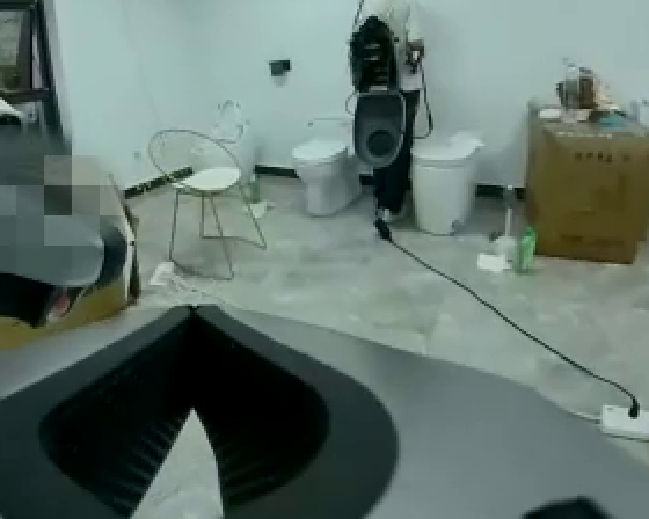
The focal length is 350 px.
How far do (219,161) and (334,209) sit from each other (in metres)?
1.093

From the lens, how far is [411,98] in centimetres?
204.9

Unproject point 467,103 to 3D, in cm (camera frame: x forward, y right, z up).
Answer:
(240.3, 108.2, 103.0)

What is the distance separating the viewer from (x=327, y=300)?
5.651 feet

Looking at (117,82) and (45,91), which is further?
(117,82)

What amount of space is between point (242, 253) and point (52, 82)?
2.177m

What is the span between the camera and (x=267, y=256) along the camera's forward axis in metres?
2.050

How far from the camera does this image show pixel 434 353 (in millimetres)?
1435

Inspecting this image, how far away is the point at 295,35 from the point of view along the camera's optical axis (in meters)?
2.570

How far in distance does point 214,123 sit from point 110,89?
110.3 cm

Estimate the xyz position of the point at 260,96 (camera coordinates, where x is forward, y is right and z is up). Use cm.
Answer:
(298.8, -53.8, 150.4)

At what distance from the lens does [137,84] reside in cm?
254.9

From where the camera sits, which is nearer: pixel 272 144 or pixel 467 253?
pixel 467 253

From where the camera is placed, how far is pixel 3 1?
1335 millimetres

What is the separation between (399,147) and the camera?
201.4 cm

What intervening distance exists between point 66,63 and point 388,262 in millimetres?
2734

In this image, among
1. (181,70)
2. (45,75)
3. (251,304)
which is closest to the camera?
(251,304)
